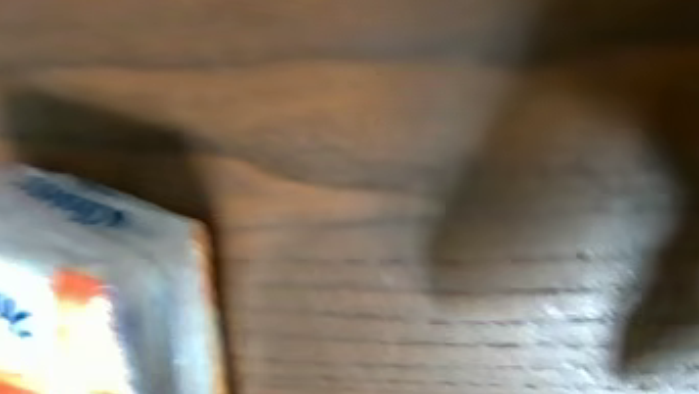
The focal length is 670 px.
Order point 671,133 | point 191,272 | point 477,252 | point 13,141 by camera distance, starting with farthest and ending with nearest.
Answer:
point 13,141
point 191,272
point 477,252
point 671,133

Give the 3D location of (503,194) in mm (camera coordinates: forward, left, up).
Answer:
(96, -23, 0)

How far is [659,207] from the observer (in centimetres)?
8.5

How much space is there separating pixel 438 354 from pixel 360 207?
0.030m

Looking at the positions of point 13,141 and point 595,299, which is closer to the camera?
point 595,299

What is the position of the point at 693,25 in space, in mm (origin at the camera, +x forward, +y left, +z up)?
(74, -40, 20)

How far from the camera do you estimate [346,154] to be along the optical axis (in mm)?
108

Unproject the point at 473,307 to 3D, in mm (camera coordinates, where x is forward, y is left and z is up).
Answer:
(108, -21, -18)

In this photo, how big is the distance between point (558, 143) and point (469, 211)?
0.73 inches

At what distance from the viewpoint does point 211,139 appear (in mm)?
122

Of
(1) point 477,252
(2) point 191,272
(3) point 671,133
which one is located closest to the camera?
(3) point 671,133

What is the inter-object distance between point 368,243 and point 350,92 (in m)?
0.026

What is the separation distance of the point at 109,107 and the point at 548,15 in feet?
0.278

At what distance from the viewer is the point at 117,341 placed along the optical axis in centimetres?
11.5

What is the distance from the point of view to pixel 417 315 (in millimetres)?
115

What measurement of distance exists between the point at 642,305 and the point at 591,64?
0.036 meters

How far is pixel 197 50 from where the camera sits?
11.5 centimetres

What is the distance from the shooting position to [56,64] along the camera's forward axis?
0.437 feet

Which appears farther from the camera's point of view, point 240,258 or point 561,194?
point 240,258

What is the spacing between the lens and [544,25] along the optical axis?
0.083 meters

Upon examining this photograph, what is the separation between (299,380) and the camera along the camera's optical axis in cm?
13.8

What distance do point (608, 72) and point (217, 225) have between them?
7.8cm
